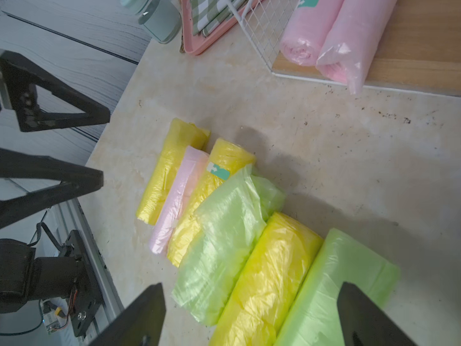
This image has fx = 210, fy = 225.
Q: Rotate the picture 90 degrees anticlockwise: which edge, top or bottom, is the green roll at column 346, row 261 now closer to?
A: top
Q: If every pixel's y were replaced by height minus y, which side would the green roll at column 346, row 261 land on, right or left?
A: right
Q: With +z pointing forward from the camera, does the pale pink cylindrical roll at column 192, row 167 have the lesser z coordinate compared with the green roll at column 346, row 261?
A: no
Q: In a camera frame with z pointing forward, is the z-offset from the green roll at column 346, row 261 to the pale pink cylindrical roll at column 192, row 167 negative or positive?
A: positive
